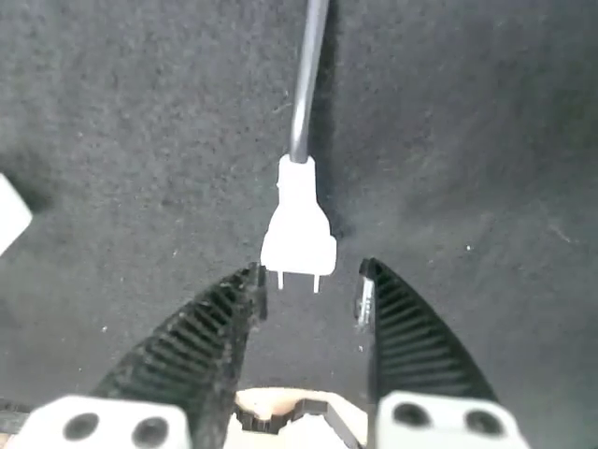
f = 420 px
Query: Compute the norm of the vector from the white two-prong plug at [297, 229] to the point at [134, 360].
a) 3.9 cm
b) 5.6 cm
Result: b
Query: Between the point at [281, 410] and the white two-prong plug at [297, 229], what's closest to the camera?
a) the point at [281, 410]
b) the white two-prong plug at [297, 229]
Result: b
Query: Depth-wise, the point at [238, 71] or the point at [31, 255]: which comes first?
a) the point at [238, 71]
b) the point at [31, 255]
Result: a
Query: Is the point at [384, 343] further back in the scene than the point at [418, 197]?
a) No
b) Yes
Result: a
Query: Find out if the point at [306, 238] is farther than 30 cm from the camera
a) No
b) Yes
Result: a
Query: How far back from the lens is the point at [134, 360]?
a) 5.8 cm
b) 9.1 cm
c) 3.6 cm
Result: b
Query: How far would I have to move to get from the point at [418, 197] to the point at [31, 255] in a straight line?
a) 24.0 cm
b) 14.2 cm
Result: b
